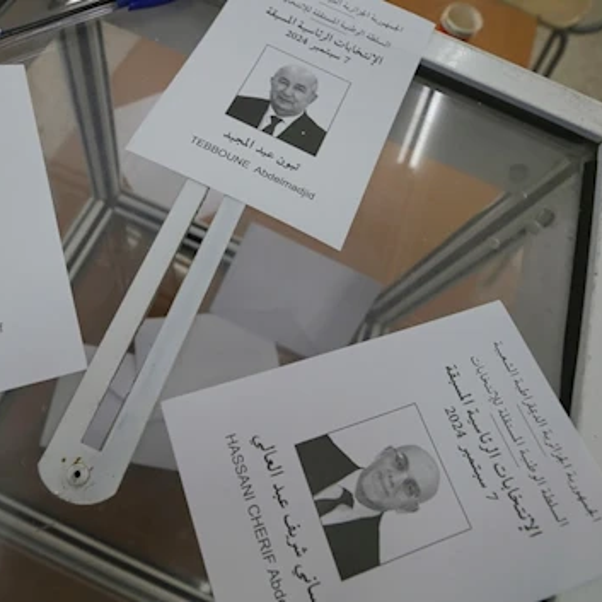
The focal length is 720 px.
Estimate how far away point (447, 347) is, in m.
0.403
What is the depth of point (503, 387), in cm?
39.2
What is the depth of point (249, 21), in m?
0.478
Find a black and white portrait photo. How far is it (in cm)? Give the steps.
Position in the image: (379, 490)
Opposite edges: (347, 427), (413, 551)
Size in the image = sqrt((413 - 347)^2 + (551 - 427)^2) = 140 px
Actual size ≈ 7.1 cm
Distance from the camera = focal length * actual size / size in the image = 720 * 7.1 / 140 = 36.5 cm
